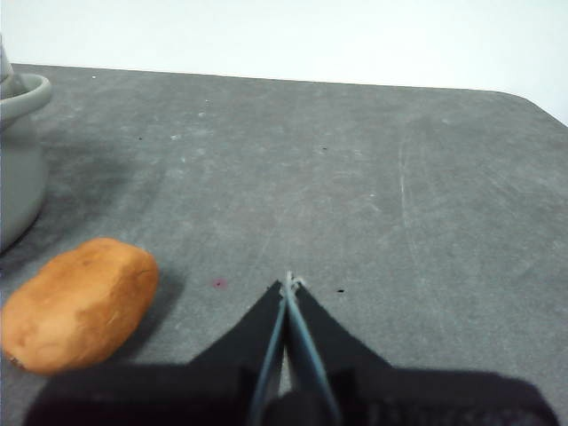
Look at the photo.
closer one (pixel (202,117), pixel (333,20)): pixel (202,117)
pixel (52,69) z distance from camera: 69.2 cm
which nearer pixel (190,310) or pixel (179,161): pixel (190,310)
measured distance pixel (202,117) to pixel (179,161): 13.0 cm
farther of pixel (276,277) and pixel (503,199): pixel (503,199)
